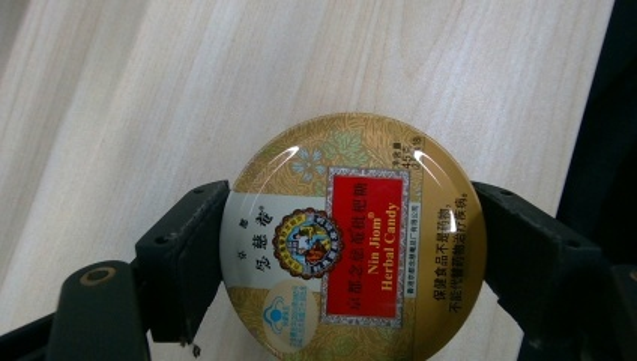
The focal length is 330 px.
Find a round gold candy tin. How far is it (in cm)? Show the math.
Pixel: (355, 238)
Edge pixels: (221, 236), (484, 236)
Size in the image = 484 - 221 = 263 px
Actual size: about 6.6 cm
Distance = focal length * actual size / size in the image = 330 * 6.6 / 263 = 8.3 cm
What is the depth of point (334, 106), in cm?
12.3
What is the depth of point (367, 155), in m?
0.080
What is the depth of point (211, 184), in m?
0.093
